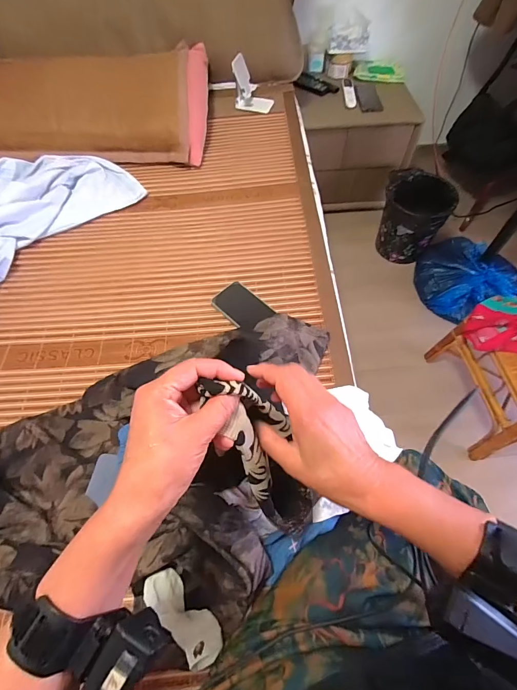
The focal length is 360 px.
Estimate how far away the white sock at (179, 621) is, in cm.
47.8
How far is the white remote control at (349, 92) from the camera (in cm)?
133.6
